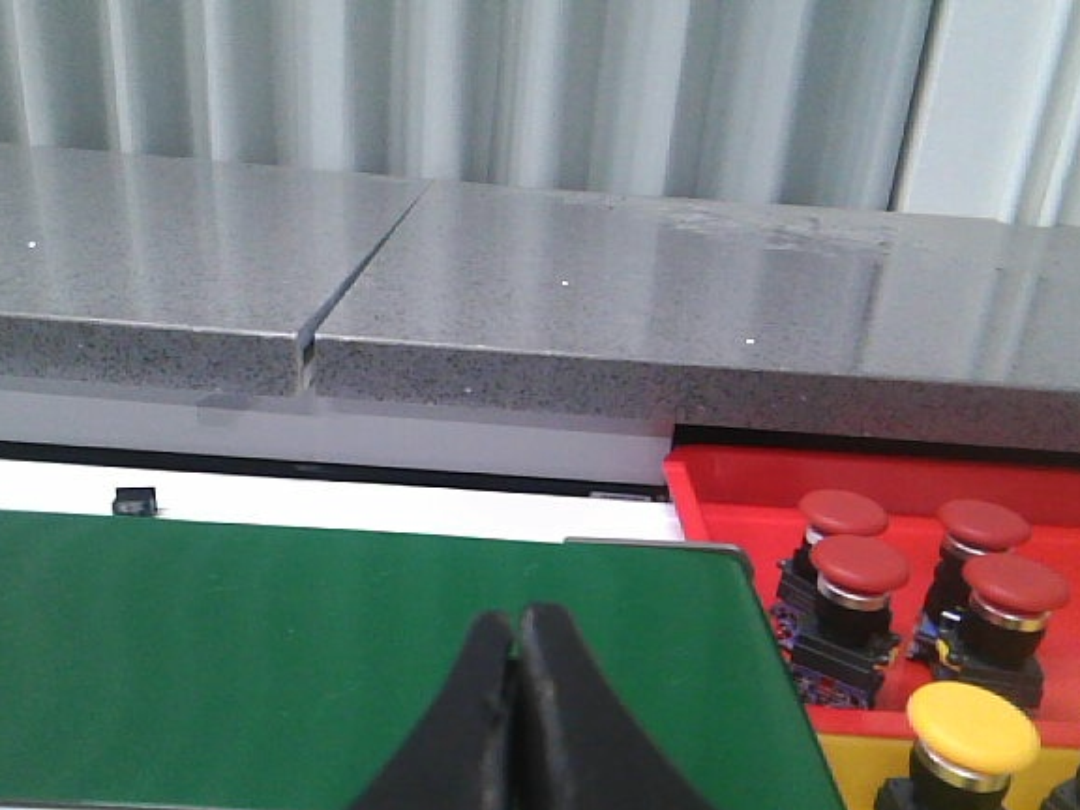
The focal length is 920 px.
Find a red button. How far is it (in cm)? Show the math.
Pixel: (857, 563)
Opposite edges: (816, 566), (908, 566)
Span in pixels = 908 − 816 = 92 px
Real span ≈ 3.6 cm
Depth = focal length × real span ÷ span in pixels = 920 × 3.6 ÷ 92 = 36.0 cm
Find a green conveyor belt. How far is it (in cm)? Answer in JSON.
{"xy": [117, 660], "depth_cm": 30.0}
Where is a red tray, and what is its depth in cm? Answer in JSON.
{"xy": [737, 495], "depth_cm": 57.1}
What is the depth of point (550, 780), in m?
0.08
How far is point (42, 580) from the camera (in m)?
0.34
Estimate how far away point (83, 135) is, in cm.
114.1
